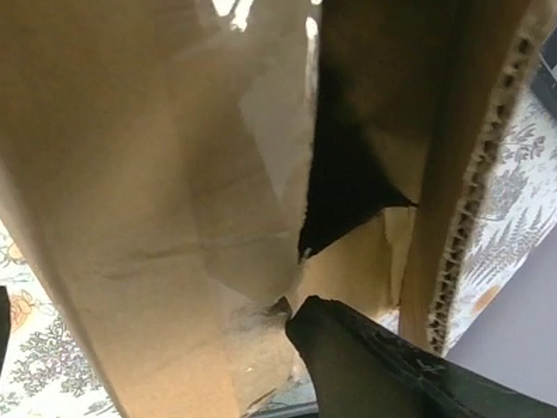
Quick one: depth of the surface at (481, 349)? 0.747 meters
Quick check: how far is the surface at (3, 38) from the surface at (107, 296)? 0.055 meters
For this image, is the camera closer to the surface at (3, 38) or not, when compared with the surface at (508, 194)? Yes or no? Yes
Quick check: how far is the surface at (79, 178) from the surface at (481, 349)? 0.729 meters
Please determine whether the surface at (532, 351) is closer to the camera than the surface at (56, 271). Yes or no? No
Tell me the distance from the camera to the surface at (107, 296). 0.108 meters
